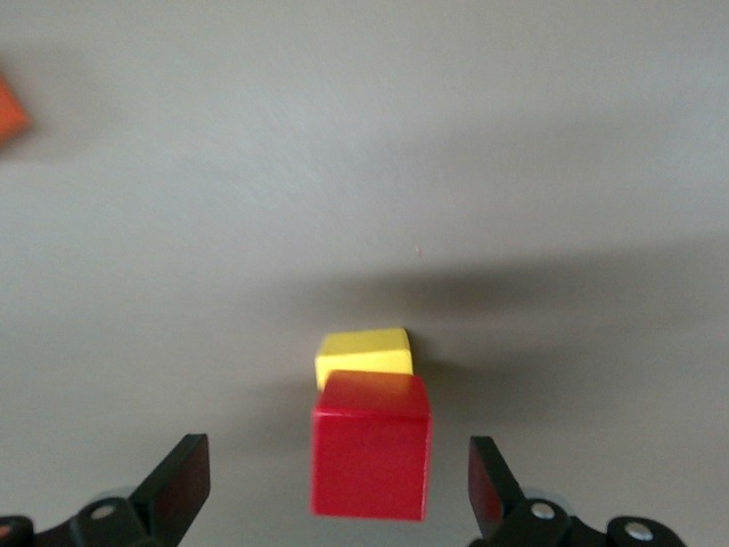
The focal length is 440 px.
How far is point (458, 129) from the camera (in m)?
0.263
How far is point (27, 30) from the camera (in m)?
0.257
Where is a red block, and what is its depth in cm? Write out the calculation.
Pixel: (373, 422)
Endpoints: (366, 516), (374, 373)
Size in pixels = sqrt((374 - 366)^2 + (516 - 373)^2) = 143 px
Physical size ≈ 6.7 cm
Depth = focal length * physical size / size in pixels = 440 * 6.7 / 143 = 20.6 cm
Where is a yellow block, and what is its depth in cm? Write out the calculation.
Pixel: (381, 350)
Endpoints: (315, 363), (409, 346)
Size in pixels = sqrt((409 - 315)^2 + (363 - 346)^2) = 96 px
Physical size ≈ 5.1 cm
Depth = focal length * physical size / size in pixels = 440 * 5.1 / 96 = 23.4 cm
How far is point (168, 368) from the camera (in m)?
0.285
